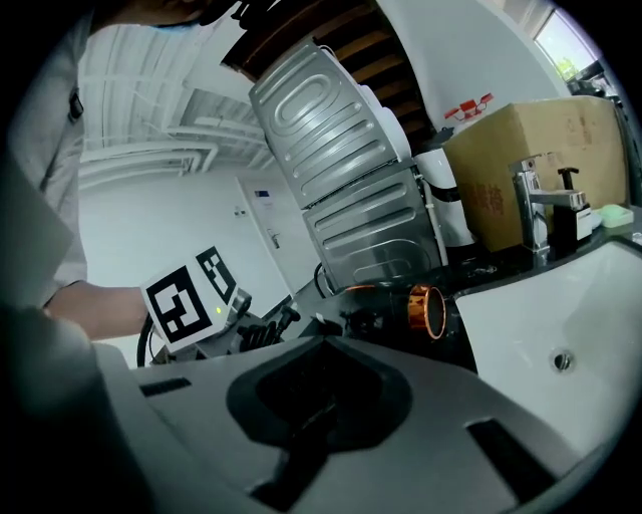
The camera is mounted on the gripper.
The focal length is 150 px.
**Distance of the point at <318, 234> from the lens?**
69.6 cm

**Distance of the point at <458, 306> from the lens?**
18.0 cm

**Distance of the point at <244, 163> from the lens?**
214.5 cm

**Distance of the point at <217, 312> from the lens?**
10.2 cm

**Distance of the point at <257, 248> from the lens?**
208.7 cm

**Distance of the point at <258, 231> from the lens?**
215.9 cm

